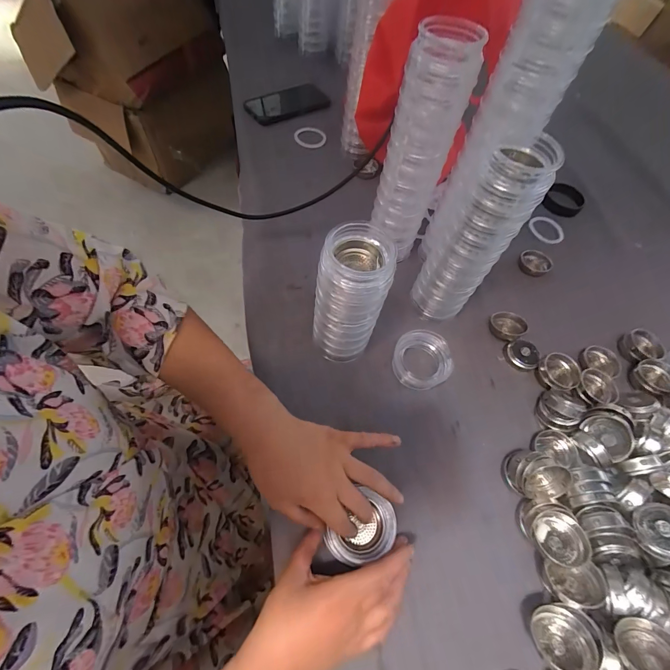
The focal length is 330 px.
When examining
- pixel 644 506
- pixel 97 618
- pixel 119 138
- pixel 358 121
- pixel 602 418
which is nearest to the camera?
pixel 97 618

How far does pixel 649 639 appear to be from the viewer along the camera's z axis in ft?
0.87

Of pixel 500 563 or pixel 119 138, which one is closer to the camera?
pixel 500 563

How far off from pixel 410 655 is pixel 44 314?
39.9 centimetres

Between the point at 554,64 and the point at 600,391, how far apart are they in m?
0.35

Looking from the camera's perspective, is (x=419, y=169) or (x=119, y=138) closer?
(x=419, y=169)

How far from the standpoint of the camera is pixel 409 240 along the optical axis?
464 mm

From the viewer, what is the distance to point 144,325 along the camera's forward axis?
28.8 centimetres

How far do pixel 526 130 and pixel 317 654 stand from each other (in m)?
0.49

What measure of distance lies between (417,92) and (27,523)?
0.45 meters

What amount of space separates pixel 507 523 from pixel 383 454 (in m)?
0.14

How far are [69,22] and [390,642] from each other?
68.01 inches

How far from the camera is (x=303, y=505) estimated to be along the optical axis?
0.906 feet

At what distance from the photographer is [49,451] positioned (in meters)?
0.21

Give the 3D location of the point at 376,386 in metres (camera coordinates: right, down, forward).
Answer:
(0.050, 0.061, 0.396)

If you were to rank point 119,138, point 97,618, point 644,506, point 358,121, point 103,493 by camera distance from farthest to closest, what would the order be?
point 119,138 > point 358,121 > point 644,506 > point 103,493 > point 97,618

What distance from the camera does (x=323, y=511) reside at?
0.28 metres

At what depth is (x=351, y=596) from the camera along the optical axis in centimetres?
26.1

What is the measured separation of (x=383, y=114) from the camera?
1.656ft

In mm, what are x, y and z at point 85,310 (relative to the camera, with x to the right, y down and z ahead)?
(-203, -20, 271)

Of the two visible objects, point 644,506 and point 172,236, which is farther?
point 172,236

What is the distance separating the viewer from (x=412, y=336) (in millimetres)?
404

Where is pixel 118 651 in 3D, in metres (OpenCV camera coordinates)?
(-0.169, 0.247, 0.262)
